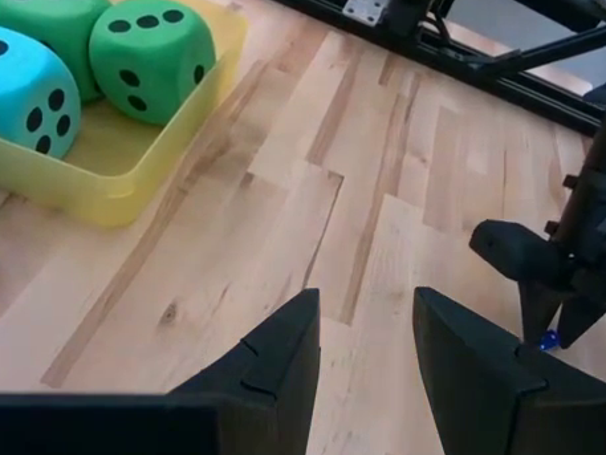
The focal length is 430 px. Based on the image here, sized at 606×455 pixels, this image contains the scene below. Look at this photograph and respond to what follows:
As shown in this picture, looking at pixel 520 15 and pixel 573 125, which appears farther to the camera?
pixel 520 15

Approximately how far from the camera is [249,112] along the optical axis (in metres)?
0.449

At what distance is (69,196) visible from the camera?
30.9cm

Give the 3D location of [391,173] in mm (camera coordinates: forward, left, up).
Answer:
(446, -94, 57)

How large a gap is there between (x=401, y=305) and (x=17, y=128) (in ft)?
0.998

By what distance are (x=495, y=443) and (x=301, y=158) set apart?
37.7 centimetres

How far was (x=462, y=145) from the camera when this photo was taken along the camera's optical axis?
0.508 meters

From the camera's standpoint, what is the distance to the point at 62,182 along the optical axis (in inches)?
11.61

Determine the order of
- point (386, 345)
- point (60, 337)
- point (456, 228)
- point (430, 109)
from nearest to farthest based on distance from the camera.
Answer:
point (60, 337) < point (386, 345) < point (456, 228) < point (430, 109)

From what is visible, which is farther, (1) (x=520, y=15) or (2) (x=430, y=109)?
(1) (x=520, y=15)

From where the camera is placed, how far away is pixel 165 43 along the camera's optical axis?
0.341 metres

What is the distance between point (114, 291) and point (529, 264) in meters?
0.291

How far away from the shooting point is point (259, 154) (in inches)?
16.34

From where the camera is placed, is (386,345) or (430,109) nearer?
(386,345)

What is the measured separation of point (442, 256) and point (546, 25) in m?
0.731

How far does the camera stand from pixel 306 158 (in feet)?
1.406

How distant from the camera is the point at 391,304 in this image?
1.145 feet

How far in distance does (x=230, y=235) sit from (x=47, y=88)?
164 mm

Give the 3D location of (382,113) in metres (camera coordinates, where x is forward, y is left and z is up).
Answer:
(0.506, -0.095, 0.136)

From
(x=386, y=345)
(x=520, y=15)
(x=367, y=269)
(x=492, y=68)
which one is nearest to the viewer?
(x=386, y=345)

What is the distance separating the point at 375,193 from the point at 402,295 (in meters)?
0.112

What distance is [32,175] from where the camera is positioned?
0.985ft

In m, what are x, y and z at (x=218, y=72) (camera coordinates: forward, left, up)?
(0.396, 0.076, 0.141)
